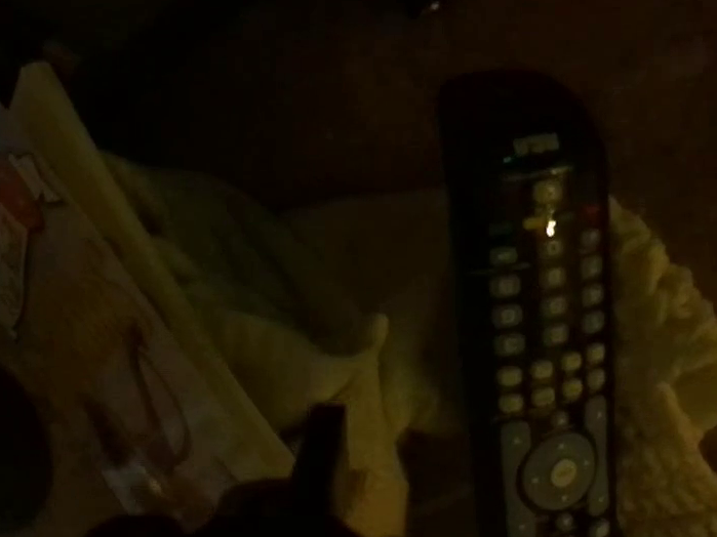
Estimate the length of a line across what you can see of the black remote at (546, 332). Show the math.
Actual size ≈ 4.7 cm
Edge pixels: (457, 340), (615, 327)
Size in pixels = sqrt((615 - 457)^2 + (340 - 327)^2) = 159 px
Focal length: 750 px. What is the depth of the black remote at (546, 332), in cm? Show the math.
Depth = focal length * actual size / size in pixels = 750 * 4.7 / 159 = 22.2 cm
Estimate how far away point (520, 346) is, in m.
0.209
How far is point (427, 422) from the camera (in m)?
0.230
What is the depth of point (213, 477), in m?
0.235
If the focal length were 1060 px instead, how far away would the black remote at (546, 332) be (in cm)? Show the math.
Depth = focal length * actual size / size in pixels = 1060 * 4.7 / 159 = 31.3 cm
